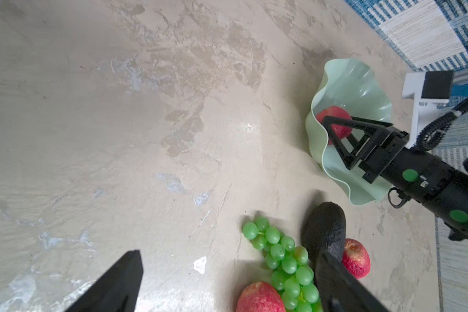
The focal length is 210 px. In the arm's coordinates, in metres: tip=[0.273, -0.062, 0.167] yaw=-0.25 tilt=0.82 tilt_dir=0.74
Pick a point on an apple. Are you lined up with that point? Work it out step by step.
Apple: at (259, 311)
Going straight down, the gripper lands at: (150, 220)
Offset right in the picture ~ 0.109 m
Offset up in the picture ~ -0.090 m
Picture right, in the arm's axes = (cos(yaw), sin(yaw)) = (cos(-0.25), sin(-0.25)) = (0.969, -0.247)
Picture up, in the arm's axes = (-sin(yaw), cos(yaw)) = (0.247, 0.969)
Move = offset right * picture right + offset up * picture up = 0.109 * (0.969, -0.247) + (-0.090) * (0.247, 0.969) = (0.083, -0.114) m
Goal = tip + move = (0.273, -0.062) + (0.083, -0.114) = (0.356, -0.176) m
Length of the move = sqrt(0.083**2 + (-0.114)**2) = 0.141 m
Lined up (within 0.02 m)? 0.141 >= 0.02, so no
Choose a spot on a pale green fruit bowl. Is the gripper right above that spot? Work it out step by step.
Pale green fruit bowl: at (350, 90)
Going straight down, the gripper lands at: (150, 220)
Offset right in the picture ~ 0.335 m
Offset up in the picture ~ 0.198 m
Picture right, in the arm's axes = (cos(yaw), sin(yaw)) = (cos(-0.25), sin(-0.25)) = (0.969, -0.247)
Picture up, in the arm's axes = (-sin(yaw), cos(yaw)) = (0.247, 0.969)
Move = offset right * picture right + offset up * picture up = 0.335 * (0.969, -0.247) + 0.198 * (0.247, 0.969) = (0.374, 0.109) m
Goal = tip + move = (0.273, -0.062) + (0.374, 0.109) = (0.647, 0.047) m
Length of the move = sqrt(0.374**2 + 0.109**2) = 0.390 m
Lined up (within 0.02 m)? 0.390 >= 0.02, so no
